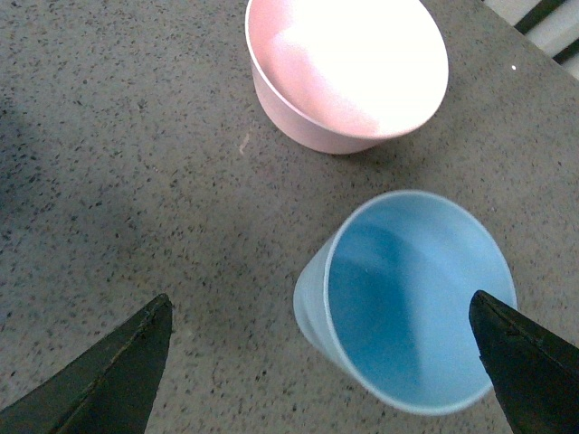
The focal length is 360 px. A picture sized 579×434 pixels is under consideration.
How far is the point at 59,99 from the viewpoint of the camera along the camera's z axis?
18.8 centimetres

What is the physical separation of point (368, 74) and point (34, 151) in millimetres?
204

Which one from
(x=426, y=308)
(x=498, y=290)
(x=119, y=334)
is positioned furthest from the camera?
(x=426, y=308)

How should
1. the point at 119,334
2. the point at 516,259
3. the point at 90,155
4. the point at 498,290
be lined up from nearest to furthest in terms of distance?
the point at 119,334
the point at 498,290
the point at 90,155
the point at 516,259

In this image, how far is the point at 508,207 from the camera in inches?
10.00

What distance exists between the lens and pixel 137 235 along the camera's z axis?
0.179 metres

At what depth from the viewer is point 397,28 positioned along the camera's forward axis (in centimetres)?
23.0

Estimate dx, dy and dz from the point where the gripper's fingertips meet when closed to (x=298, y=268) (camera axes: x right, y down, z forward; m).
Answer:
(-0.003, 0.003, 0.097)

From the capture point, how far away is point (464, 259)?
0.144m

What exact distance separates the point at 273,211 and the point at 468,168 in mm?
148

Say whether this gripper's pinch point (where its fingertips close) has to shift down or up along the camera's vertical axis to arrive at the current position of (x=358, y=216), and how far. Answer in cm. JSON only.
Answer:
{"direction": "up", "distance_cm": 2.4}

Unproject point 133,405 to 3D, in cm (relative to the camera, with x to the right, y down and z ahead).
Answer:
(-3.4, 4.1, 7.9)

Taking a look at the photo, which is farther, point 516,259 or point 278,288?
point 516,259

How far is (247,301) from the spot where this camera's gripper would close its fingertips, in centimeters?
9.2

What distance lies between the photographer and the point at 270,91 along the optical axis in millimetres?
177

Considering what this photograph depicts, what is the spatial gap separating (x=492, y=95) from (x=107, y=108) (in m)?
0.278

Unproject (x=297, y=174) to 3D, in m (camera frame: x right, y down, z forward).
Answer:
(0.004, -0.028, 0.214)

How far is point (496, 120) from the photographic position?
0.277 meters

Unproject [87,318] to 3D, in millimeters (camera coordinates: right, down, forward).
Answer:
(-92, 44, 163)

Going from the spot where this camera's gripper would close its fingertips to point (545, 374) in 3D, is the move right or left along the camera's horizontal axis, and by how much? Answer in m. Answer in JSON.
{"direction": "right", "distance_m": 0.045}

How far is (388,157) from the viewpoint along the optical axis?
236 mm

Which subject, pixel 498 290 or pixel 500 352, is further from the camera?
pixel 498 290

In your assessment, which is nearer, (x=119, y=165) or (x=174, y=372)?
(x=174, y=372)

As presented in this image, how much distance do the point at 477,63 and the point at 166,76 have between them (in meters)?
0.243

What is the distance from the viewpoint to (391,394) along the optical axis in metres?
0.113

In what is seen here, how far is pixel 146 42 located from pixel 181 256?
0.131 m

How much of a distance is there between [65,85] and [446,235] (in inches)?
8.08
